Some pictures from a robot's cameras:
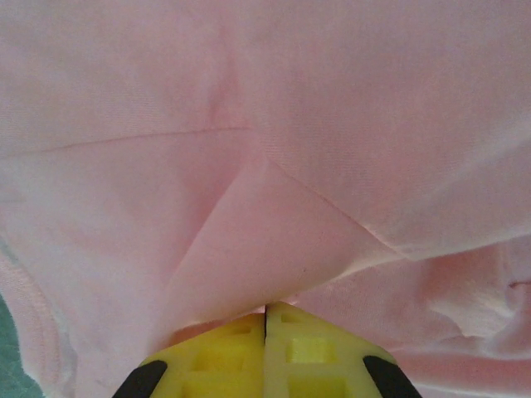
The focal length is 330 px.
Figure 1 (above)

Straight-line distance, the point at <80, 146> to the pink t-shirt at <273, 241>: 9 centimetres.
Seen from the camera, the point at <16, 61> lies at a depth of 13 centimetres.
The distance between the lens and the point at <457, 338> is 10 centimetres.
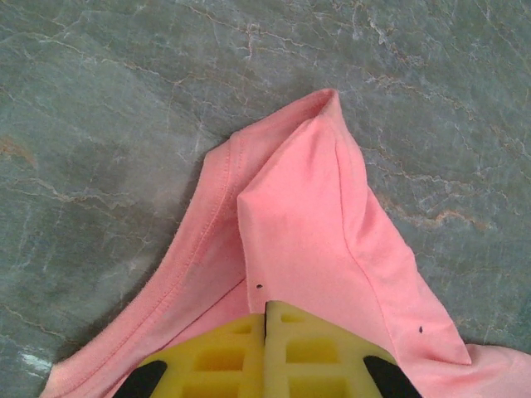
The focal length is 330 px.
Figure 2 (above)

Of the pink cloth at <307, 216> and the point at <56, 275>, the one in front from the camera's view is the point at <56, 275>.
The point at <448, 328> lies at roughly 30 centimetres from the camera.
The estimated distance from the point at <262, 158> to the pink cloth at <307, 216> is 5 centimetres.
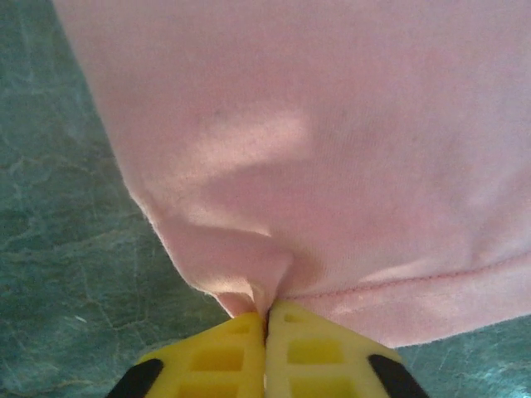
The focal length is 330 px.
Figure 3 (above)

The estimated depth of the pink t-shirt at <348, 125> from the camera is 8 centimetres.
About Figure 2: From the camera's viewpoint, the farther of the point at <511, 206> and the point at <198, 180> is the point at <511, 206>.
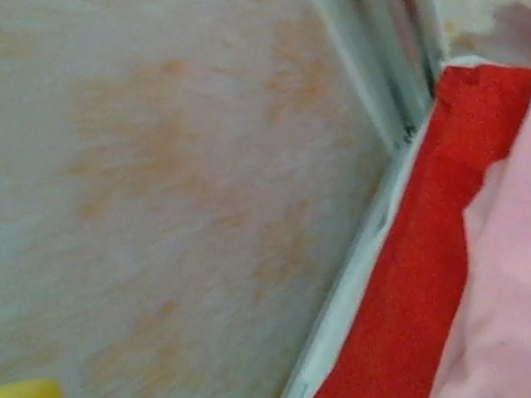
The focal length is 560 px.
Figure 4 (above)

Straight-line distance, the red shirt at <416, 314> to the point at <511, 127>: 8 centimetres.
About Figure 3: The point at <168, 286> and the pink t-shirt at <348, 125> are 6 centimetres apart.
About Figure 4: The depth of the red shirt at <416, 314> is 22 centimetres.
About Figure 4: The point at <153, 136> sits 19 centimetres from the camera.
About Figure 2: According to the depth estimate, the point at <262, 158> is 19 centimetres from the camera.
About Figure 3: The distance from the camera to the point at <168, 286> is 9 centimetres.
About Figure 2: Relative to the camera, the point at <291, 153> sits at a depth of 20 centimetres.
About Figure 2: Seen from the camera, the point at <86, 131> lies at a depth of 16 centimetres.
